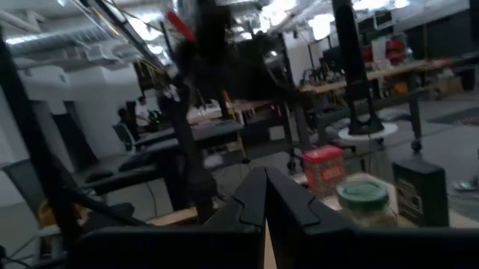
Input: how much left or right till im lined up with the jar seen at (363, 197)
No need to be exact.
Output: right: 0.10 meters
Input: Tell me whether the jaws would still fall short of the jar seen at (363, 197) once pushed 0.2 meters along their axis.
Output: no
